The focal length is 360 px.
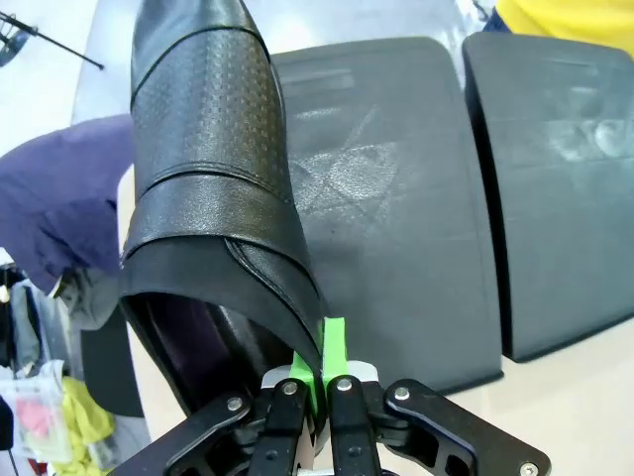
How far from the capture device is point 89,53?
1503 millimetres

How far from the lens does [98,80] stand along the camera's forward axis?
4.762 ft

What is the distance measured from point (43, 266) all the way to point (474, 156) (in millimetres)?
822

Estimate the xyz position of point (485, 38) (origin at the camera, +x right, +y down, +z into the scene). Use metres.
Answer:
(0.124, -0.153, 0.219)

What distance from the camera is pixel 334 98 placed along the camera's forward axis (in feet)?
0.718

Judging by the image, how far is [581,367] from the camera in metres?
0.284

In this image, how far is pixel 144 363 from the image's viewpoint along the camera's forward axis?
0.983 ft

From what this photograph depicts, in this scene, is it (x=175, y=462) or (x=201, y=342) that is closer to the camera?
(x=175, y=462)

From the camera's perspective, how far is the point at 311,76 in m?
0.218

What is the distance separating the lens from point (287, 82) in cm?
21.8

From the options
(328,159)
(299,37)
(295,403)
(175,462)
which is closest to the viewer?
(175,462)

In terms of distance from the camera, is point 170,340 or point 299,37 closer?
point 170,340

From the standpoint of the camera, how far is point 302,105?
0.717ft

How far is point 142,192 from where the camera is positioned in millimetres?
125

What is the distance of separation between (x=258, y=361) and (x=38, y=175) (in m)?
0.654

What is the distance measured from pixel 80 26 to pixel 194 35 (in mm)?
2352

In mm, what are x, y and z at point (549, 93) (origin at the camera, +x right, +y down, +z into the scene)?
(177, -115, 221)

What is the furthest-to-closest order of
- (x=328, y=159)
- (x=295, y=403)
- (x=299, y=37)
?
1. (x=299, y=37)
2. (x=328, y=159)
3. (x=295, y=403)

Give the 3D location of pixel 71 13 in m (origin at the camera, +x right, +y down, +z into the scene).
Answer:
(-1.618, -1.502, 1.597)

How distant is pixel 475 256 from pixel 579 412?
0.786ft

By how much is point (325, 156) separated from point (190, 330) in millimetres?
134

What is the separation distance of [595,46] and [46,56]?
2.540 meters
